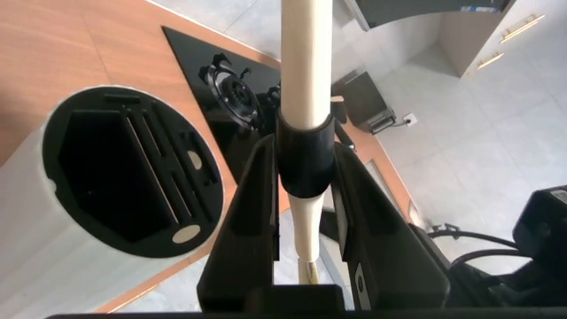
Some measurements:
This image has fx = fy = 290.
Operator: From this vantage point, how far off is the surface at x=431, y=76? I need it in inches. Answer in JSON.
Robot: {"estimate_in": 72.3}
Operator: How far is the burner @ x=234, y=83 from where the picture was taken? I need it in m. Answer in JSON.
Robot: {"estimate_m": 0.768}
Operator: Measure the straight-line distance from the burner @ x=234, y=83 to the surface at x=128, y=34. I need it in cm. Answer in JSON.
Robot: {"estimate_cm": 28.1}
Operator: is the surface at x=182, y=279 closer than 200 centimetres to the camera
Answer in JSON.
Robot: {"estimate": true}
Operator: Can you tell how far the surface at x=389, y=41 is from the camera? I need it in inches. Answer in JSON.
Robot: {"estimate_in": 59.4}
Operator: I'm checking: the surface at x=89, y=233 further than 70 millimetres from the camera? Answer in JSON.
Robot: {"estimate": true}
